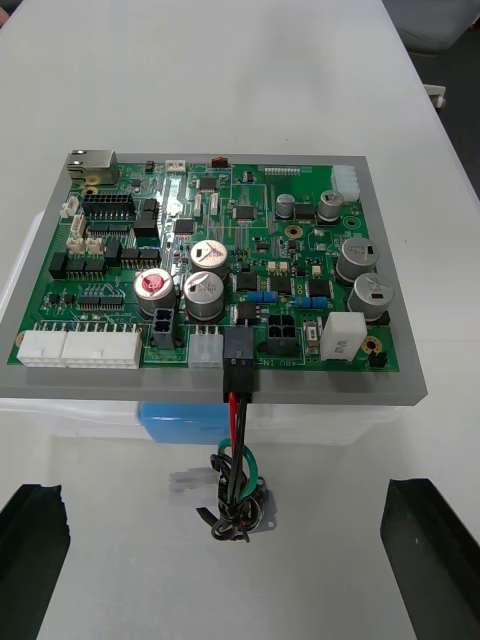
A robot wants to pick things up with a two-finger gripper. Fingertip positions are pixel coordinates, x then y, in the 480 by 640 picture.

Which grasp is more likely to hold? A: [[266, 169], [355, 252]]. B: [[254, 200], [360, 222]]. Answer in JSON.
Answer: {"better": "B", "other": "blocked"}

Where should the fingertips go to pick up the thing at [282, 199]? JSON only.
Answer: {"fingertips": [[263, 197], [353, 220]]}

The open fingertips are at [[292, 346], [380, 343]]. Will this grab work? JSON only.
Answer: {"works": true}

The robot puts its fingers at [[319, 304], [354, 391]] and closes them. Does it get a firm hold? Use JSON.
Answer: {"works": true}

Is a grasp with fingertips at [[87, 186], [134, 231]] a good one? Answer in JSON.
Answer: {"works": false, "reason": "blocked"}

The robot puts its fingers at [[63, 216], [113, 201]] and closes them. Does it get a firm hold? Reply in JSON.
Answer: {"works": false, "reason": "finger_hits_object"}

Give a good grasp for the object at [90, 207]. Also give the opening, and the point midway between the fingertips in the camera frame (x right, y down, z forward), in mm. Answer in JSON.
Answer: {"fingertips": [[107, 225], [113, 191]], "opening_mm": 28, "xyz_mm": [-71, -62, 220]}

